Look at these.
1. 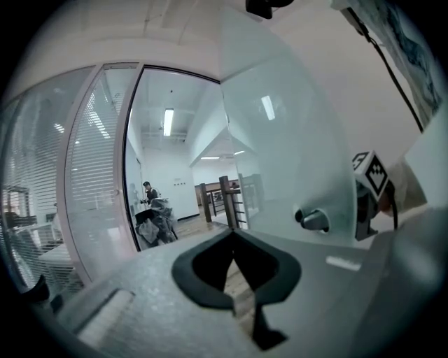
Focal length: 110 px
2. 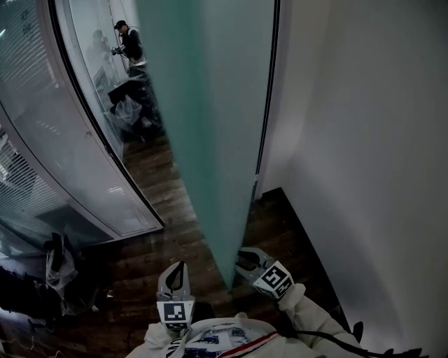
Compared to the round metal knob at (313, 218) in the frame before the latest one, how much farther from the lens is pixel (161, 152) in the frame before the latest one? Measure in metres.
roughly 3.37m
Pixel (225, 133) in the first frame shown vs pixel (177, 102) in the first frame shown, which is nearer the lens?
pixel (225, 133) in the first frame shown
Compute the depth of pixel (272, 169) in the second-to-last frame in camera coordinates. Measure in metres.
roughly 0.49m
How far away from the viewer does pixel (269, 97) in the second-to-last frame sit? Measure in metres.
roughly 0.39m
